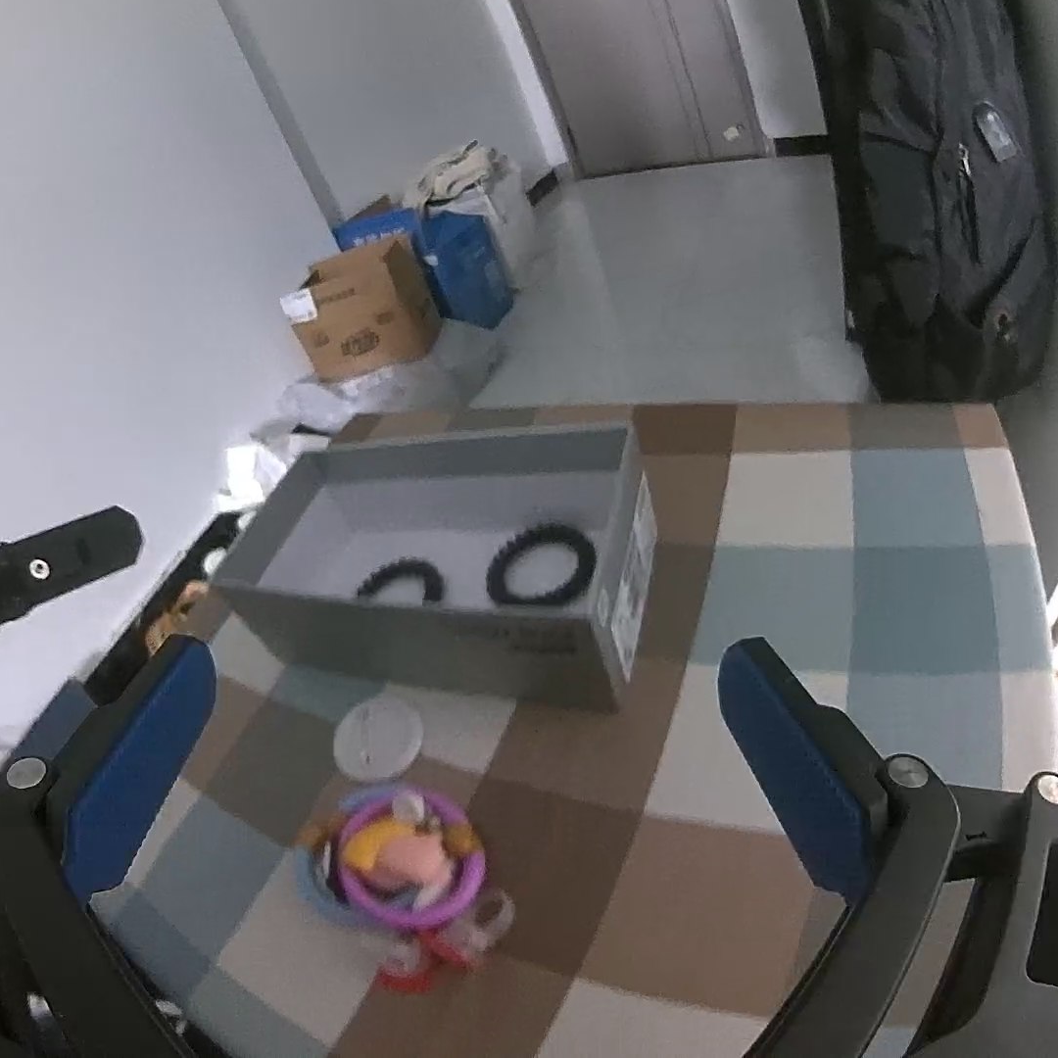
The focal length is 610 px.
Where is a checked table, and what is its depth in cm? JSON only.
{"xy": [845, 550], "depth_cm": 21.9}
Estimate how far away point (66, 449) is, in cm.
88.5
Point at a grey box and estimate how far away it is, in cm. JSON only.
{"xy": [580, 655], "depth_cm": 19.0}
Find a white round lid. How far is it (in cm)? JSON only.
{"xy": [379, 738], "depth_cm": 23.5}
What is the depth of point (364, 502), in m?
0.330
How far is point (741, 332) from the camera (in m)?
1.121
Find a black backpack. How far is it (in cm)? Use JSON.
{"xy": [934, 157], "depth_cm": 26.5}
